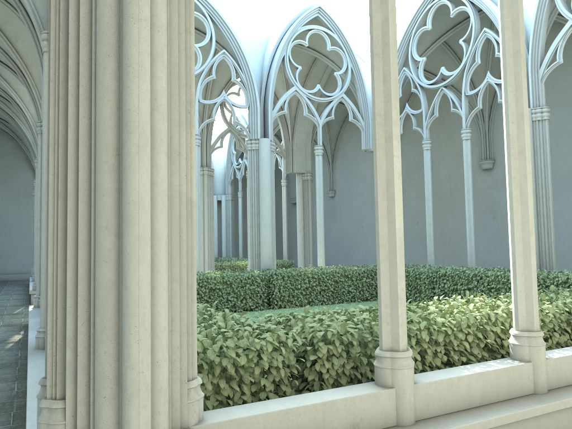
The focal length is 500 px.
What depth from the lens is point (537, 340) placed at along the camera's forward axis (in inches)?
144

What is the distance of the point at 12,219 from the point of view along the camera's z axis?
24774 mm

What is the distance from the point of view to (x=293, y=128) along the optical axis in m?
17.7

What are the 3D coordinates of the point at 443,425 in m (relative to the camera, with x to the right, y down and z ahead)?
(0.97, 1.30, 3.04)

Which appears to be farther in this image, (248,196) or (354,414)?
(248,196)

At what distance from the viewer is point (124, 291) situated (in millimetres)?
2183

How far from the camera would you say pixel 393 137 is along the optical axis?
319 cm

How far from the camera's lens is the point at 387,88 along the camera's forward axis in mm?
3217

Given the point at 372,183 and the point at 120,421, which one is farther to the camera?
the point at 372,183

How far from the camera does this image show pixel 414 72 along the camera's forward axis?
42.3ft

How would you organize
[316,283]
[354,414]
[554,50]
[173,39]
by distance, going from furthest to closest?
[316,283]
[554,50]
[354,414]
[173,39]

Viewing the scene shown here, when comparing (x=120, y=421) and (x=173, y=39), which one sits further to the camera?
(x=173, y=39)

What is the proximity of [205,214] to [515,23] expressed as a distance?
12966mm

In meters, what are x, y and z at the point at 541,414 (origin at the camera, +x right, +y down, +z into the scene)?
(1.74, 1.36, 3.37)

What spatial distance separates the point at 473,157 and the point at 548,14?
7127mm

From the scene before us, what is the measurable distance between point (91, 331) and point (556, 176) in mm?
14427

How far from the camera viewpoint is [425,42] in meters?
13.6

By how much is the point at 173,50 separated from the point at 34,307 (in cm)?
883

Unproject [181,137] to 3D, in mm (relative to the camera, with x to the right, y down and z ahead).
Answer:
(-537, -397, 2541)

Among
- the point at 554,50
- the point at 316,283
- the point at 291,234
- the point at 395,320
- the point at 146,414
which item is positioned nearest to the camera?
the point at 146,414

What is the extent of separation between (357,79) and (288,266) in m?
7.38

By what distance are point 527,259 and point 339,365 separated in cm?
165

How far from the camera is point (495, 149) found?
51.4 ft
